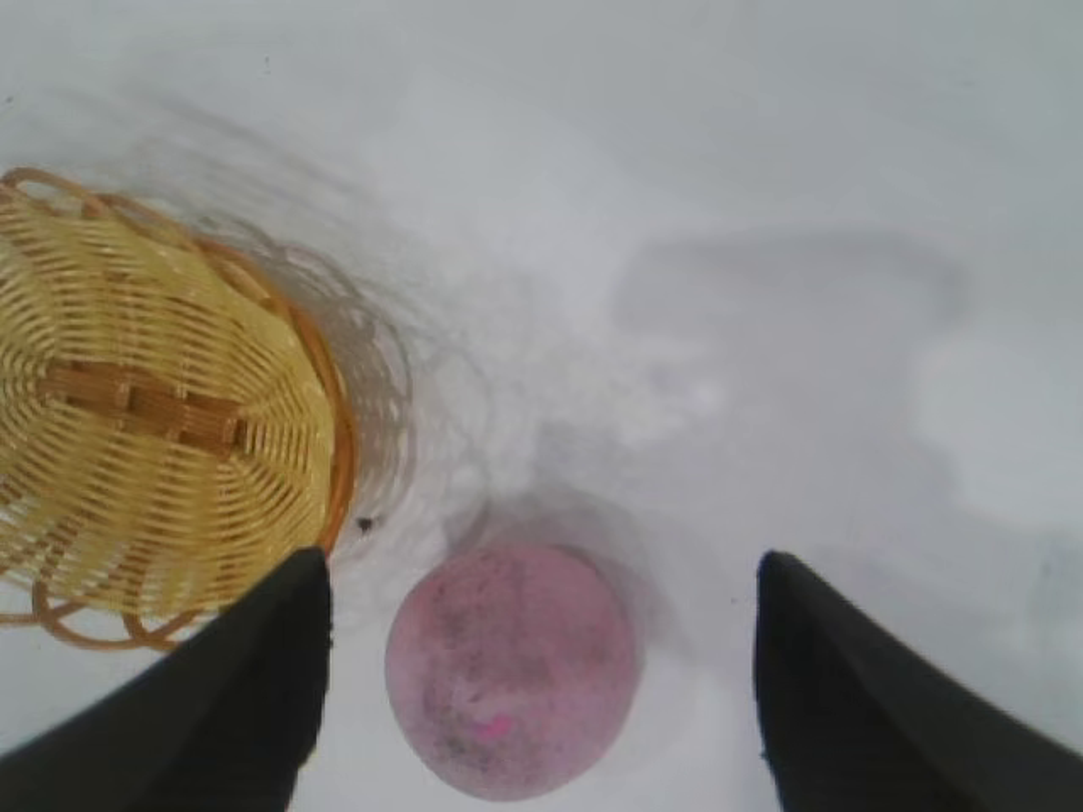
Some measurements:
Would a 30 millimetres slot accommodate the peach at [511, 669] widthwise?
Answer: No
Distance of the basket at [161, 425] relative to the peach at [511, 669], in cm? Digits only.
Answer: 13.6
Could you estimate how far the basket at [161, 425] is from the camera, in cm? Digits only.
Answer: 26.3
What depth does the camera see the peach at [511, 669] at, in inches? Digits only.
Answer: 7.8
